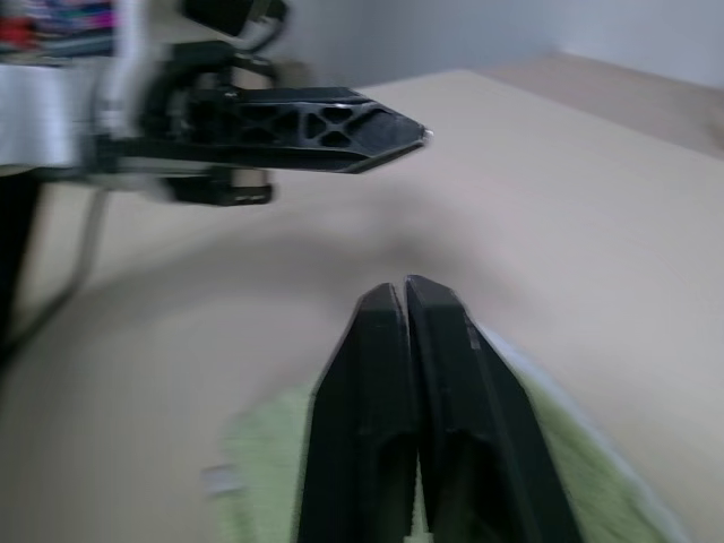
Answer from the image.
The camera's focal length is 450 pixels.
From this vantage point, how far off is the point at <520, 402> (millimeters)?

65 millimeters

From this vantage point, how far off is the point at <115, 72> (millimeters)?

169 millimeters

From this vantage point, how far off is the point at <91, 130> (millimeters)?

185 millimeters

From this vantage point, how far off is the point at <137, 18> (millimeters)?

163 millimeters

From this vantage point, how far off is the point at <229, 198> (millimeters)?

206 millimeters

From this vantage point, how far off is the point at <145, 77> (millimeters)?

169 millimeters

